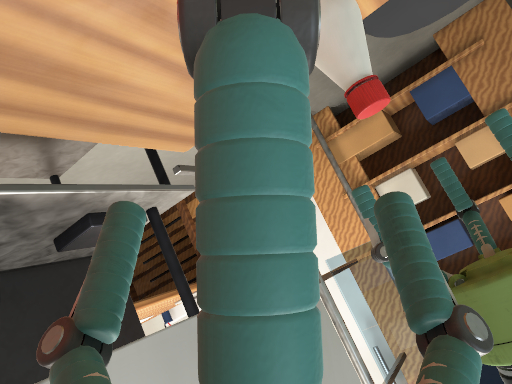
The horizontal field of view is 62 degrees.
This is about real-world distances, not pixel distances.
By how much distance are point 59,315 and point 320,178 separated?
6.475ft

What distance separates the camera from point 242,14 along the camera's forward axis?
0.05m

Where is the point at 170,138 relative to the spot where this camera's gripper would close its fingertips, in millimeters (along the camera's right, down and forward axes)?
(-107, -54, 394)

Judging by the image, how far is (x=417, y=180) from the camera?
267.2cm

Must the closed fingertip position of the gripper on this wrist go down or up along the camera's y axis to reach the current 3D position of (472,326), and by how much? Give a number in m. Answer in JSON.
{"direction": "down", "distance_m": 0.049}

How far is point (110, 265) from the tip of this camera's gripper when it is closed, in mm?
57

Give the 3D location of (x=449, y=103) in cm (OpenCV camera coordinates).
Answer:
(116.3, -53.2, 253.7)

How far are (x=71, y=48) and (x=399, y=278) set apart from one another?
291 mm

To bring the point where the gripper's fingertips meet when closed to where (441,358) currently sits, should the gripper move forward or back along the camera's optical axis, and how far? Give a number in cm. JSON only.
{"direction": "back", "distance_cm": 2.5}

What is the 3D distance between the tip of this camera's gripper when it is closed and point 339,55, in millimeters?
184

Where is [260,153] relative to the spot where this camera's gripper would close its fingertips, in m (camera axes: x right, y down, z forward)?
(0.000, 0.009, -0.089)

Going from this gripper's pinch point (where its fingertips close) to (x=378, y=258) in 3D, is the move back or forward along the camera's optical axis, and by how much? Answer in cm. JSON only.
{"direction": "forward", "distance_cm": 16.5}

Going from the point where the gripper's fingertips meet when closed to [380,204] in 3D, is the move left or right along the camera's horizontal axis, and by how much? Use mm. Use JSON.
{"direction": "right", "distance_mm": 43}

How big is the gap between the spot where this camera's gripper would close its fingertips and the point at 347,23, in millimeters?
194

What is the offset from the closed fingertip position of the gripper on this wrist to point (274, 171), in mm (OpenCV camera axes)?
(2, 11, -89)

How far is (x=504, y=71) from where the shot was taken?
2.39 meters

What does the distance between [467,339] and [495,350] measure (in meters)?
0.19

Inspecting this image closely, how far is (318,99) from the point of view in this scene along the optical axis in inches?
107.67

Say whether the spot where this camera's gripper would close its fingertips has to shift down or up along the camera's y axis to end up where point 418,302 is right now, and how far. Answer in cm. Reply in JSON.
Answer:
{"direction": "down", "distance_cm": 4.4}

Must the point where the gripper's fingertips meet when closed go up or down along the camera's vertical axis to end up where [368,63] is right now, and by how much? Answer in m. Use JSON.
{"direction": "up", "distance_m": 0.076}
